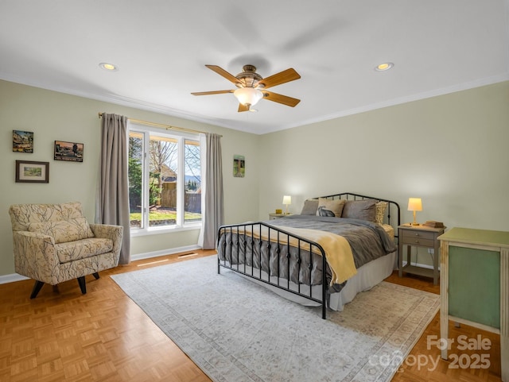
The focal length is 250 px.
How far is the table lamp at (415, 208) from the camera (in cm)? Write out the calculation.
Edge pixels: (414, 197), (414, 225)
Real size ≈ 37.6 cm
Size in the image = 225 − 197 = 28 px
Depth = focal length × real size ÷ size in the image = 250 × 37.6 ÷ 28 = 335.7 cm
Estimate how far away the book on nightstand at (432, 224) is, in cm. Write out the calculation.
Edge pixels: (423, 223), (444, 226)
Real size ≈ 28.4 cm
Size in the image = √((444 − 423)² + (226 − 223)²) = 21 px
Depth = focal length × real size ÷ size in the image = 250 × 28.4 ÷ 21 = 338.1 cm
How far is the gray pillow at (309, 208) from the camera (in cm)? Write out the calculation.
Edge pixels: (300, 214), (318, 199)
Real size ≈ 41.2 cm
Size in the image = √((318 − 300)² + (214 − 199)²) = 23 px
Depth = focal length × real size ÷ size in the image = 250 × 41.2 ÷ 23 = 447.8 cm
